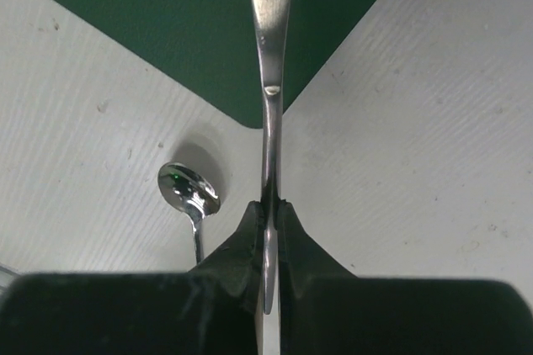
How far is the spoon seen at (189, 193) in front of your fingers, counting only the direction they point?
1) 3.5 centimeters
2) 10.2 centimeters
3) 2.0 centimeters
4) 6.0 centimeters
1
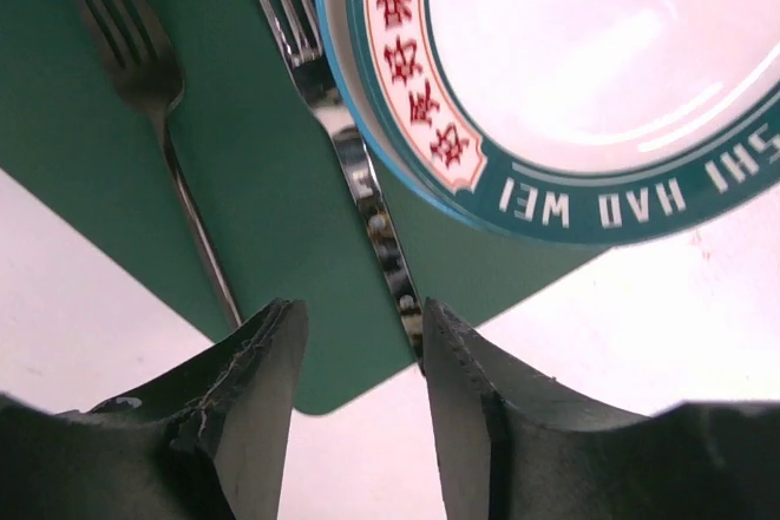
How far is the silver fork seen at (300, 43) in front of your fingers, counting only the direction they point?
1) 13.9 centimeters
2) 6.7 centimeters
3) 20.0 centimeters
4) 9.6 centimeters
4
